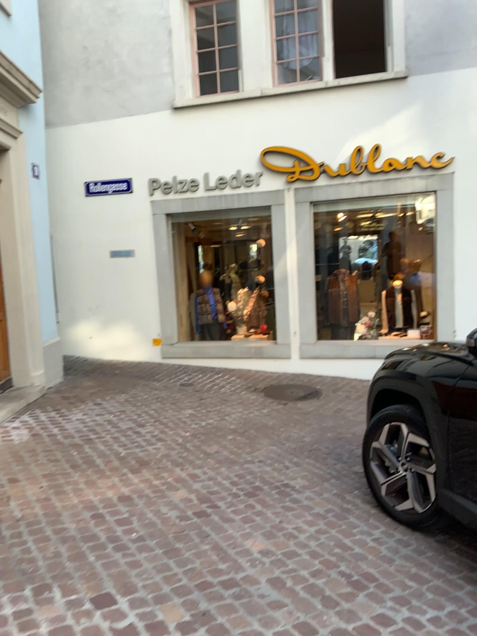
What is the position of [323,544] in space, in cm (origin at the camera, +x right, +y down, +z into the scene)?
(44, 121, 283)

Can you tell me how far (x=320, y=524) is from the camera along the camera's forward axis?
3.06 metres

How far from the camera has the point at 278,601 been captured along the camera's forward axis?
2.31 m

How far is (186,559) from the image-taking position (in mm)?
2582

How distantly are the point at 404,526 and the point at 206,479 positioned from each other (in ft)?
4.27

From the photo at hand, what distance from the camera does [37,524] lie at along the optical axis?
9.34 ft

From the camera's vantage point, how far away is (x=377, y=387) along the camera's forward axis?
3275 mm

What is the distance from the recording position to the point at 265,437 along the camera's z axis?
4.63 meters

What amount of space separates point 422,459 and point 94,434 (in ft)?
8.71

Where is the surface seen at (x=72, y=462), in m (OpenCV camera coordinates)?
(-1.19, 1.03, 3.77)

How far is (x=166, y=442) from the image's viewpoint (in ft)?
14.2

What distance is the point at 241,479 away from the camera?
3654 mm

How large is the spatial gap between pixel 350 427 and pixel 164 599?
3048 mm

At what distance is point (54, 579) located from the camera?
2.36m

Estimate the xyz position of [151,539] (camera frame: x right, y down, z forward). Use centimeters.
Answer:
(-45, 115, 275)
